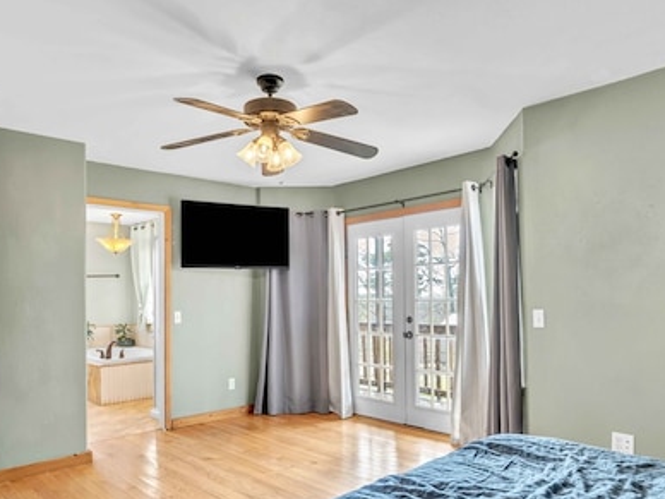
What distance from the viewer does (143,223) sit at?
744 centimetres

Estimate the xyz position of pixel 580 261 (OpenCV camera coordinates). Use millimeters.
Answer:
(1495, 83, 3085)

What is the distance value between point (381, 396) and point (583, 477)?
11.8 feet

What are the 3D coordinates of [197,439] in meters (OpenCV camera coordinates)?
(-1.21, 1.72, 4.45)

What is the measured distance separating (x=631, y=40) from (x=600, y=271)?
122 centimetres

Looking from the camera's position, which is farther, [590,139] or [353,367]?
[353,367]

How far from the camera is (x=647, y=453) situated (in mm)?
2707

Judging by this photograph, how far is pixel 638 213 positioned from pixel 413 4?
173cm

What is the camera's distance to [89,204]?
4.47 m

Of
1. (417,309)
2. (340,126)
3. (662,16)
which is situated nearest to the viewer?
(662,16)

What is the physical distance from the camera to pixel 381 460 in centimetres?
387

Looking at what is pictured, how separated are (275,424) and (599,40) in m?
4.10

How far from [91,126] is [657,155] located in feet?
11.6

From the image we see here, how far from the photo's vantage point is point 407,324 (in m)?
4.94

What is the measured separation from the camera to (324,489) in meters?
3.27

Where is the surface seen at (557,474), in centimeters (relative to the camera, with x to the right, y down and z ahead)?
(78, 78, 170)

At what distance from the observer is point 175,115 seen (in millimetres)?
3445

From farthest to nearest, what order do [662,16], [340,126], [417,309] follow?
[417,309] > [340,126] > [662,16]

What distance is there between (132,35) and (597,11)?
204cm

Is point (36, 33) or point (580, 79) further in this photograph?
point (580, 79)

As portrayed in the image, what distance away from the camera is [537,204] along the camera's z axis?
334 centimetres

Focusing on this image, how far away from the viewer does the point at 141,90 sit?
3.03 meters

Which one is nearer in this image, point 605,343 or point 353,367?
point 605,343
